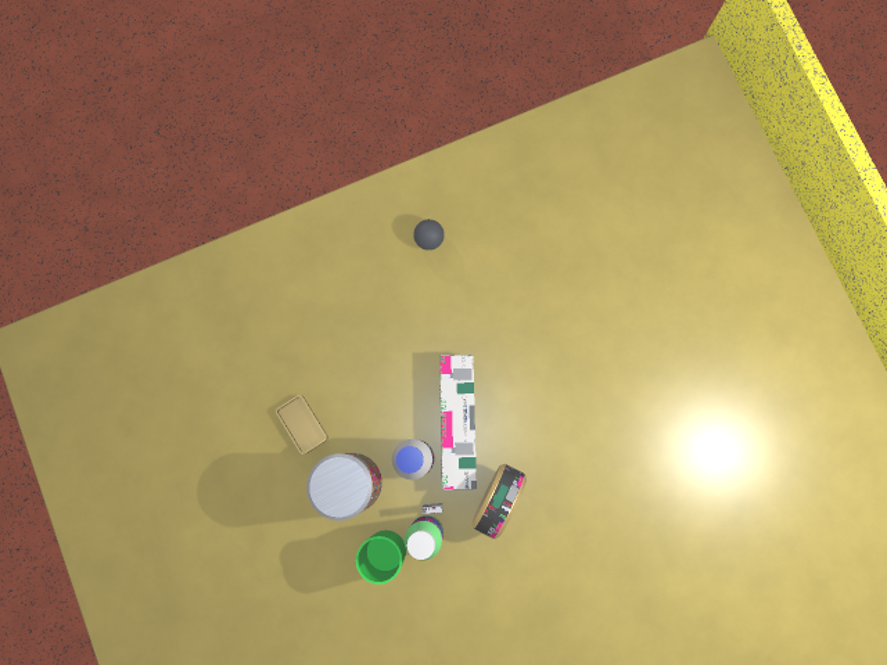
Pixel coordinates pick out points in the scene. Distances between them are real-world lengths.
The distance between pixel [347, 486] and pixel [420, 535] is 99mm.
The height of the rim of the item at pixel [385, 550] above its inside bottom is 72mm.
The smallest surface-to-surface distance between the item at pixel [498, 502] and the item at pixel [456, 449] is 12mm.
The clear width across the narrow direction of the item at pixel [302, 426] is 35mm.
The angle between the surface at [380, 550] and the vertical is 90°.
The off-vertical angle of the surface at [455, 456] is 90°.
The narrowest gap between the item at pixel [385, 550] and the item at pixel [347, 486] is 30mm.
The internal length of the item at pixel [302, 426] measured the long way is 64mm.
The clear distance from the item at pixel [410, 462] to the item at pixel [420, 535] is 47mm.
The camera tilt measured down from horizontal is 81°.
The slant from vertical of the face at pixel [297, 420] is 90°.
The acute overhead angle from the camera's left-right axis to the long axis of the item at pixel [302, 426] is 57°.
